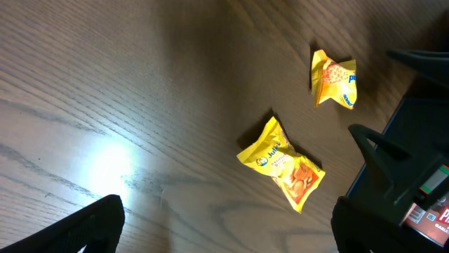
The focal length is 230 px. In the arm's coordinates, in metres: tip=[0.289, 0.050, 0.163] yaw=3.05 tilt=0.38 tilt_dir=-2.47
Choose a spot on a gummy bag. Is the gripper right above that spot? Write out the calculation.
Gummy bag: at (270, 157)
Spot straight below the gripper: (182, 127)
Gap right in the picture: about 0.098 m
Gap up in the picture: about -0.034 m
Picture right, in the arm's axes = (cos(yaw), sin(yaw)) = (cos(3.05), sin(3.05)) = (-0.996, 0.091)
Picture up, in the arm's axes = (-sin(yaw), cos(yaw)) = (-0.091, -0.996)
Move = gap right * picture right + gap up * picture up = 0.098 * (-0.996, 0.091) + (-0.034) * (-0.091, -0.996) = (-0.095, 0.043) m
New position = tip + move = (0.289, 0.050) + (-0.095, 0.043) = (0.194, 0.093) m
Length of the move = sqrt((-0.095)^2 + 0.043^2) = 0.104 m
Lined up (within 0.02 m)? 0.104 >= 0.02, so no
